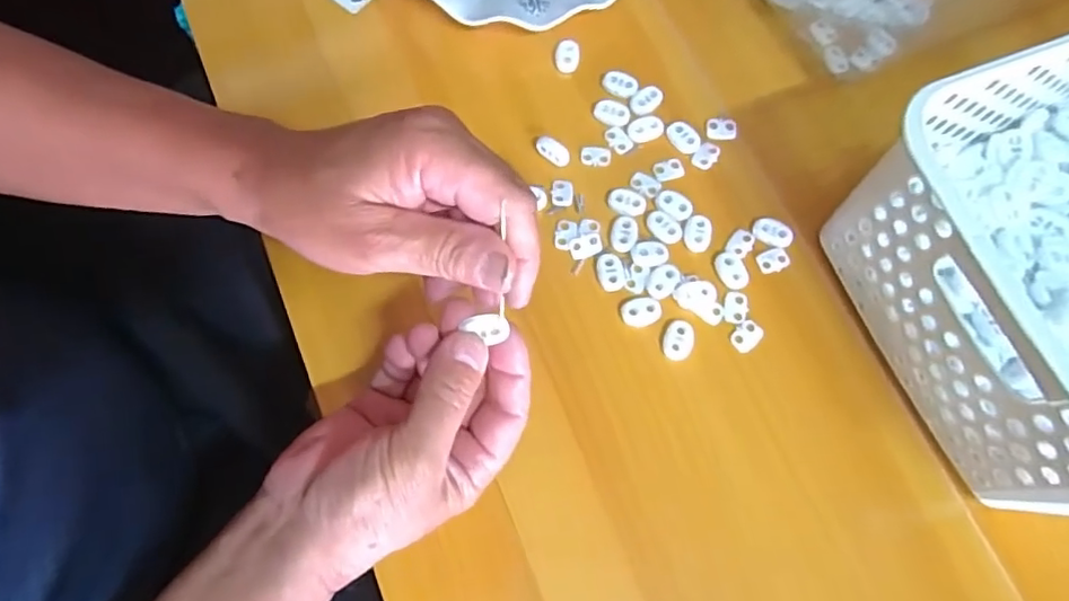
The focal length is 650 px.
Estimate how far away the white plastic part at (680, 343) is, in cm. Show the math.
Opposite edges: (677, 318), (677, 361)
Physical span ≈ 2.4 cm
Span in pixels = 361 − 318 = 43 px
Distance from the camera = focal length × physical span ÷ span in pixels = 650 × 2.4 ÷ 43 = 36.3 cm
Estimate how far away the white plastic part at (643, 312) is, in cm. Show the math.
Opposite edges: (619, 311), (662, 311)
Physical span ≈ 2.4 cm
Span in pixels = 662 − 619 = 43 px
Distance from the camera = focal length × physical span ÷ span in pixels = 650 × 2.4 ÷ 43 = 36.3 cm
